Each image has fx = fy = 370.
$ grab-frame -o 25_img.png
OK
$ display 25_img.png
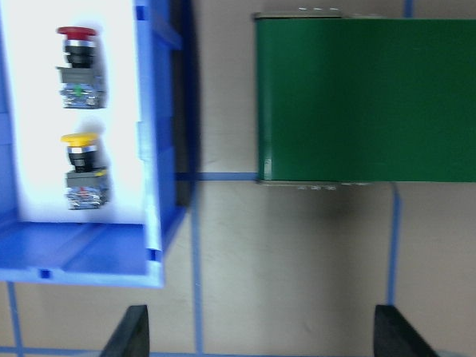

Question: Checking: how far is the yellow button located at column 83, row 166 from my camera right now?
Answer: 38.6 centimeters.

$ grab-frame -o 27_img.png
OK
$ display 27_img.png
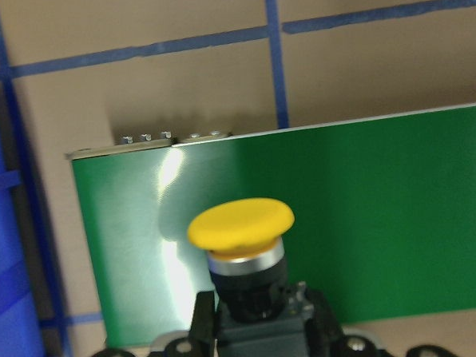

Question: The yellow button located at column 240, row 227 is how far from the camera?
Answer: 13.8 centimeters.

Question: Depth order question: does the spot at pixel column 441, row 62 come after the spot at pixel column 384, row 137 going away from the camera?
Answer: Yes.

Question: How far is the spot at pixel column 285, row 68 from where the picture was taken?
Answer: 32.1 centimeters.

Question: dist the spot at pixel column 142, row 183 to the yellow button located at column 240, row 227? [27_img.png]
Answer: 15.2 centimeters.

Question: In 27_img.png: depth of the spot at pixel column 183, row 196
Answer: 27.2 centimeters.

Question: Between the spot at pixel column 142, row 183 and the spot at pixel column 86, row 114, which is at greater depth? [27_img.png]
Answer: The spot at pixel column 86, row 114.

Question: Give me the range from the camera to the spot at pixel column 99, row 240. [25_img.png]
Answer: 38.0 centimeters.

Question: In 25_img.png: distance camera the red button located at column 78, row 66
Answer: 36.4 centimeters.

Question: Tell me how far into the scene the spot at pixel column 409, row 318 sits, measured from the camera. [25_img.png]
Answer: 46.6 centimeters.

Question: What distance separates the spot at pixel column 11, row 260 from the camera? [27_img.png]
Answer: 33.6 centimeters.

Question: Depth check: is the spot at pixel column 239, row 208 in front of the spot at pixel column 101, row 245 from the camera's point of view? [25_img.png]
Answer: No.

